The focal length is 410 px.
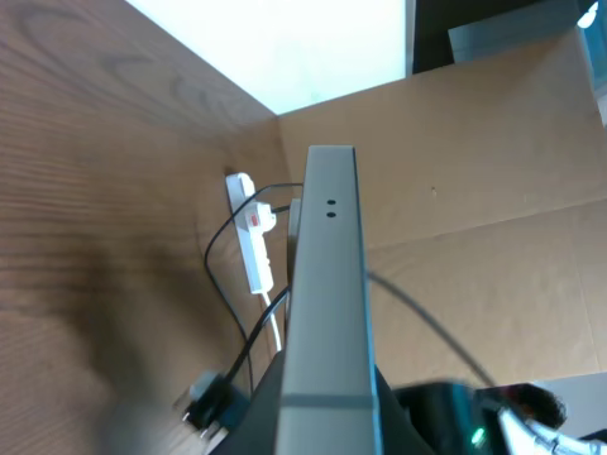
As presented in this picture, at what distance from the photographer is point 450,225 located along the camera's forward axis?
101.6 cm

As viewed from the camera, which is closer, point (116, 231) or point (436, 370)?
point (116, 231)

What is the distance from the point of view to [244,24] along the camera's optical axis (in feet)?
2.21

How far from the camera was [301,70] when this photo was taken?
35.15 inches

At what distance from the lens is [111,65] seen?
18.81 inches

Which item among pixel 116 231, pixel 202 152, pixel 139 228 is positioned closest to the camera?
pixel 116 231

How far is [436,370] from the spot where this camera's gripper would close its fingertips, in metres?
1.05

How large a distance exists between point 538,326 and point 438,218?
0.36m

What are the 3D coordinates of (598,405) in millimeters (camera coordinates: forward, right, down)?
(2798, 2145, 1293)

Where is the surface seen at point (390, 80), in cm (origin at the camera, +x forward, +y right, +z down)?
(105.6, 22.7, -38.4)

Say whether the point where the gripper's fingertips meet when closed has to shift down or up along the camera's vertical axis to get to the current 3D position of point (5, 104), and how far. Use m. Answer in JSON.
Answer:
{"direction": "up", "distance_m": 0.129}

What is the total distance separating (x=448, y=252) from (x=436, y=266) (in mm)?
46

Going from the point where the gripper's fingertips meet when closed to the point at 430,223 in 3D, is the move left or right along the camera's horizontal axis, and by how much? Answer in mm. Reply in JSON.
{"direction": "right", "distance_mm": 320}

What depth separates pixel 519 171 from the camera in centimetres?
97.0

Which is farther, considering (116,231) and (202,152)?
(202,152)

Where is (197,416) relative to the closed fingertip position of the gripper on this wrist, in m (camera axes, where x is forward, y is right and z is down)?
(0.219, -0.085, 0.108)

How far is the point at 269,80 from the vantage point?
91.2cm

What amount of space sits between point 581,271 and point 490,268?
0.21 m

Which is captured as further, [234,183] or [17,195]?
[234,183]

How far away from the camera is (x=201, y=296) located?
555 mm

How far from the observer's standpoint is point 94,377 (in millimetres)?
355

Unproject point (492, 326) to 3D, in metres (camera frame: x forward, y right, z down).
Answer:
(0.985, 0.471, 0.247)

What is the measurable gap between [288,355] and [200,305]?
0.50 meters

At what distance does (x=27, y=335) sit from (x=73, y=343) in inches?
1.66

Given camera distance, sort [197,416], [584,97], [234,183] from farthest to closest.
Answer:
[584,97] > [234,183] > [197,416]

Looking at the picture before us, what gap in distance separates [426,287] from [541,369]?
33.5cm

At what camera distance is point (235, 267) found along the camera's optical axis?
0.68 metres
